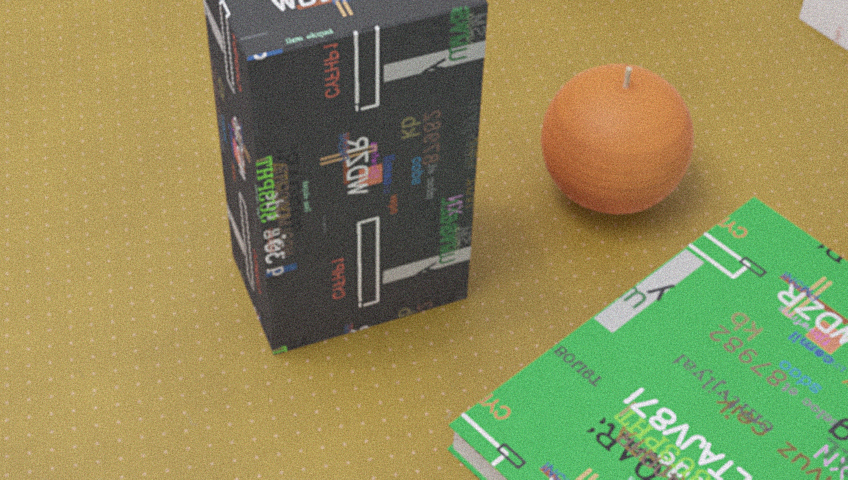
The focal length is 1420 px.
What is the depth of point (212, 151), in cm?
66.9
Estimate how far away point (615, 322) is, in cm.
58.3
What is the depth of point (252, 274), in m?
0.584
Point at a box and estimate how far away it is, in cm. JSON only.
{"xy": [347, 156], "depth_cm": 52.1}
